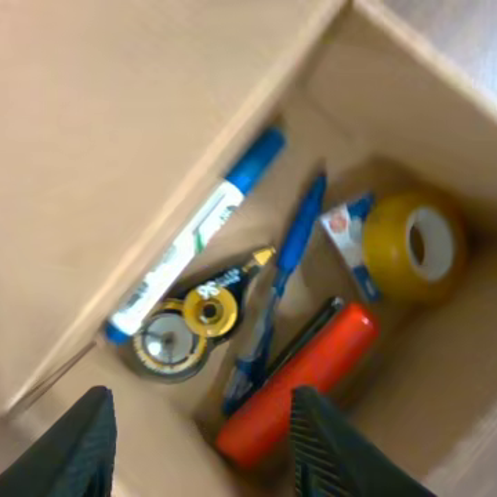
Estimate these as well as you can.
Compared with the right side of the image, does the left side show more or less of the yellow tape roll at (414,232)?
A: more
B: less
B: less
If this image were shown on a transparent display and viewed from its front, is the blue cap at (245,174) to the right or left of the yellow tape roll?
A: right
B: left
B: left
